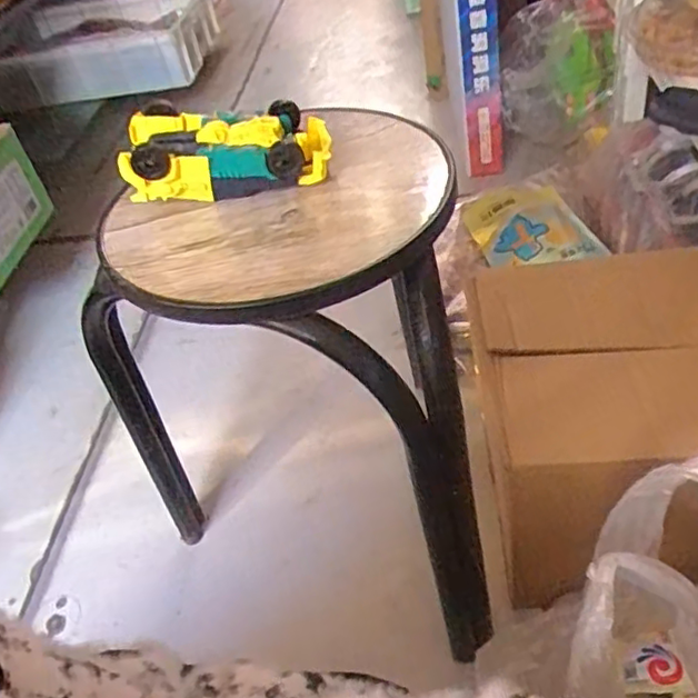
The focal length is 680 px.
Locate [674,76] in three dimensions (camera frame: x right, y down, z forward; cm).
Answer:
(35.3, -29.6, 73.9)

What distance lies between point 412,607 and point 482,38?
34.89 inches

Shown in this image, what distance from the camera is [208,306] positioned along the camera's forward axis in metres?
0.448

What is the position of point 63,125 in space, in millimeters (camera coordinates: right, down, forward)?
(-736, -578, 1759)

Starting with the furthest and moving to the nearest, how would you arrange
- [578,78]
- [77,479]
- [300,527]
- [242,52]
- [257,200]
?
[242,52]
[578,78]
[77,479]
[300,527]
[257,200]

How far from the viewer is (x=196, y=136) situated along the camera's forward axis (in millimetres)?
530

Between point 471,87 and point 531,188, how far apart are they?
0.266 m

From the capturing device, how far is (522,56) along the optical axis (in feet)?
4.033

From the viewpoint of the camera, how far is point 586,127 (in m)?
1.125

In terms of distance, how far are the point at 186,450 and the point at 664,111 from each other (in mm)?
717

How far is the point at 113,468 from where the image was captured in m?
0.954

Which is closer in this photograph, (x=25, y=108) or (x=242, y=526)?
(x=242, y=526)

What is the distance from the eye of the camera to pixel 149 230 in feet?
1.735

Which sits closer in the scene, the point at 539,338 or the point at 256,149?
the point at 256,149

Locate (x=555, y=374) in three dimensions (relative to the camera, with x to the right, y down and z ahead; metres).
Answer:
(0.187, 0.023, 0.619)

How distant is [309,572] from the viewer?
0.783 metres

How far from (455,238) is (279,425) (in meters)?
0.373

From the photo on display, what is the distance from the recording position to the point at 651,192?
809mm

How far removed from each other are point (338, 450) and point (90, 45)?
4.132ft

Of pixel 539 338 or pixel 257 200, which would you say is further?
pixel 539 338

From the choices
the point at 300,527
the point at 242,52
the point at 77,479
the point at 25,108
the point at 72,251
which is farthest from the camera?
the point at 242,52

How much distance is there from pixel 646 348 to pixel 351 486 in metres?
0.393

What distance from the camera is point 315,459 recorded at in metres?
0.893
